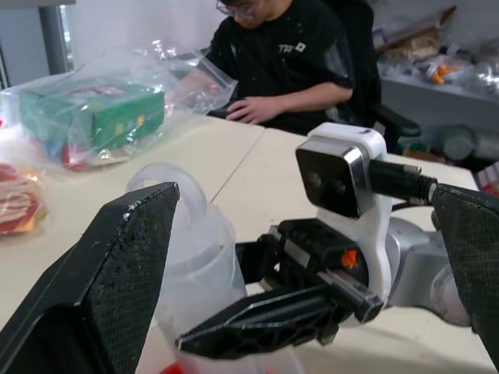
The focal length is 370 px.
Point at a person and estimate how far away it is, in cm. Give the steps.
Position in the image: (275, 46)
Edges: (211, 42), (346, 35)
Size in pixels = √((346 - 211)² + (42 - 35)²) = 135 px
True size ≈ 42.4 cm
Distance from the camera = focal length · true size / size in pixels = 370 · 42.4 / 135 = 116.2 cm
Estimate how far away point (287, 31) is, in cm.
105.5
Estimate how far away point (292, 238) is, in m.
0.21
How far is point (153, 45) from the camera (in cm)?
64.0
